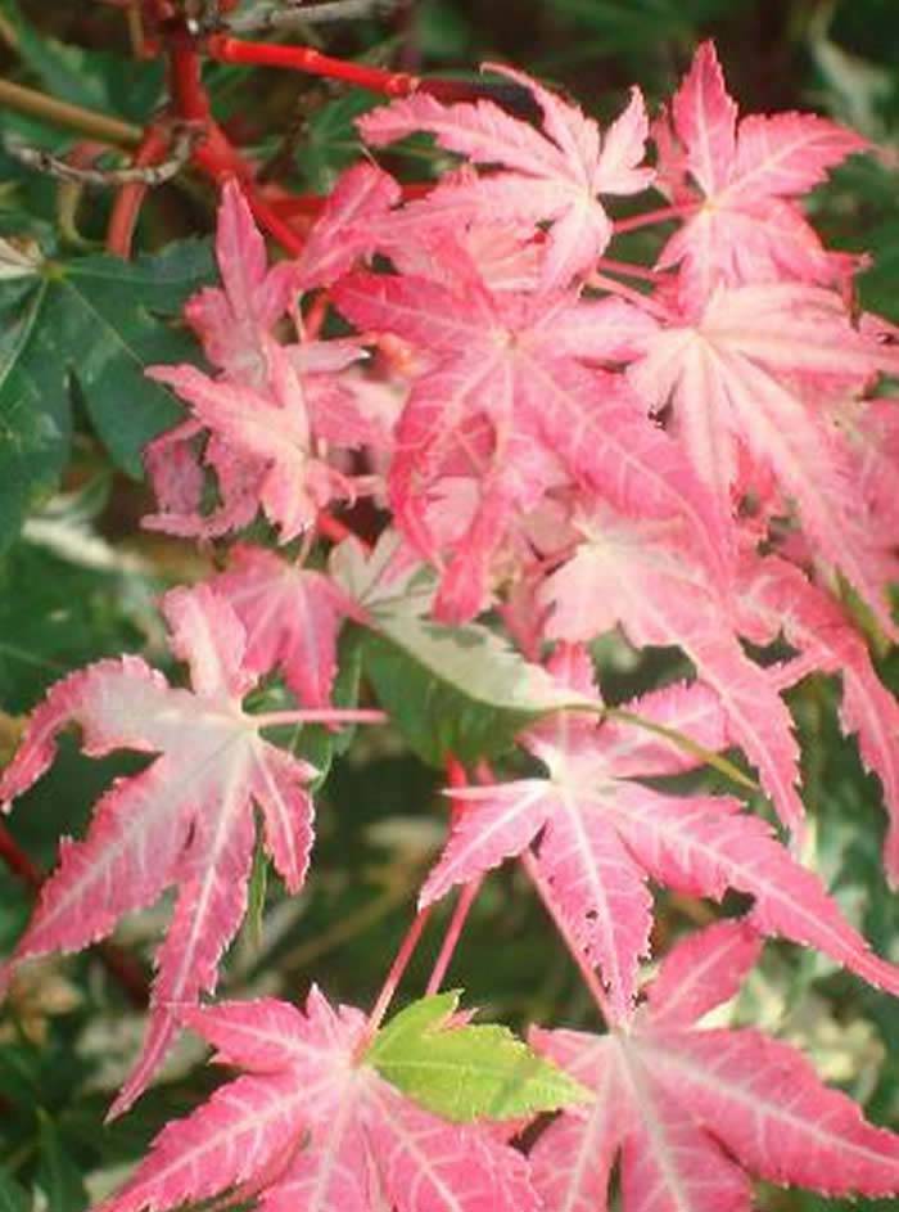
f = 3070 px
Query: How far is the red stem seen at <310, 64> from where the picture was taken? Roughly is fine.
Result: It's roughly 0.61 metres from the lens.
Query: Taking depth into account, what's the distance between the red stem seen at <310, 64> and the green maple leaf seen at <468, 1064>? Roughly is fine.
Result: Straight line: 0.20 metres.
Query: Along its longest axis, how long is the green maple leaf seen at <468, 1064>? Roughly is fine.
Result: Around 0.04 metres long.
